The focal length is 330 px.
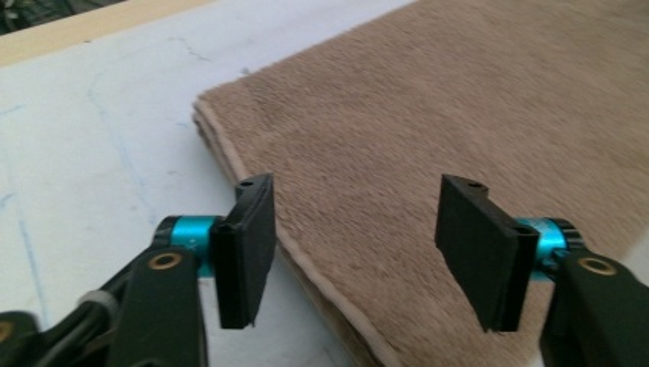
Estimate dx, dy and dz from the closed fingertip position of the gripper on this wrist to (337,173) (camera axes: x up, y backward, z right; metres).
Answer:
(0.012, -0.038, -0.004)

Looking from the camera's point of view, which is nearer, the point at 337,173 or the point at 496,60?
the point at 337,173

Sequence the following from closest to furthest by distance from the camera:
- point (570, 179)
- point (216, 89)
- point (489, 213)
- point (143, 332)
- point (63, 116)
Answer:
point (143, 332), point (489, 213), point (570, 179), point (216, 89), point (63, 116)

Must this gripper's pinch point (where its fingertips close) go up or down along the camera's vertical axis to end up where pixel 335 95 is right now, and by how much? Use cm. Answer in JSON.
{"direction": "up", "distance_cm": 5.5}

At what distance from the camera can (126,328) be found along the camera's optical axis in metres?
0.05

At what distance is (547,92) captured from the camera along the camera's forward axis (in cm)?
18.9

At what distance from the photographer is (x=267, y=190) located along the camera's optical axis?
0.305 ft

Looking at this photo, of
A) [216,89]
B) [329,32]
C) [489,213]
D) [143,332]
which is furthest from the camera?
[329,32]

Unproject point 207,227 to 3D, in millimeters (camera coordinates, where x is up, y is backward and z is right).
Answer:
(-11, -80, -28)

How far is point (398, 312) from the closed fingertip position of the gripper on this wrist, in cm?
4.1

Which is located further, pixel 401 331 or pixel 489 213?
pixel 401 331

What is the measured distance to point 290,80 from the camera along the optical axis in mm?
185

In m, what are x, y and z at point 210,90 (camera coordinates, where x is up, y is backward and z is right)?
(0.049, -0.175, -0.060)

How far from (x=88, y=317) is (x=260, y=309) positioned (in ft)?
0.29

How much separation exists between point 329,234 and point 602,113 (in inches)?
6.44

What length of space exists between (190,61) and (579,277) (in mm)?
241

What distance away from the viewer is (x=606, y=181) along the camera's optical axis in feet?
0.48

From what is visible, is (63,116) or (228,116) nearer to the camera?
(228,116)

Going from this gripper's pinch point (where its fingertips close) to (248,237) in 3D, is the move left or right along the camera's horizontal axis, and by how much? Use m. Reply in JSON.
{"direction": "left", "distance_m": 0.027}

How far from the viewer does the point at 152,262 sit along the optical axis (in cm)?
6.7

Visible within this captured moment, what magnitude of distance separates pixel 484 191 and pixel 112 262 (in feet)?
0.52

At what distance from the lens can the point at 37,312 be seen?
0.14 meters

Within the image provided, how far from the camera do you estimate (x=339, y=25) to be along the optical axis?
25.8 centimetres

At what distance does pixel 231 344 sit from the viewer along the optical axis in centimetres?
13.5

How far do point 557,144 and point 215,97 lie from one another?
0.575 ft

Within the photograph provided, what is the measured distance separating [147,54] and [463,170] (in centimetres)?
22.2

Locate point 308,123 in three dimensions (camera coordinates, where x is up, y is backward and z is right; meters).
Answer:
(0.030, -0.167, -0.008)
